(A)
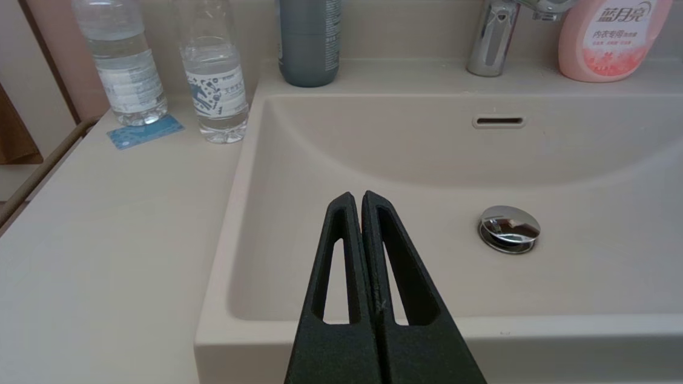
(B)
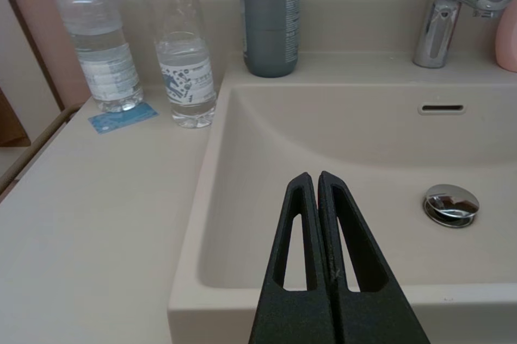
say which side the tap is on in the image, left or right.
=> right
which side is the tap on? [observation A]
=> right
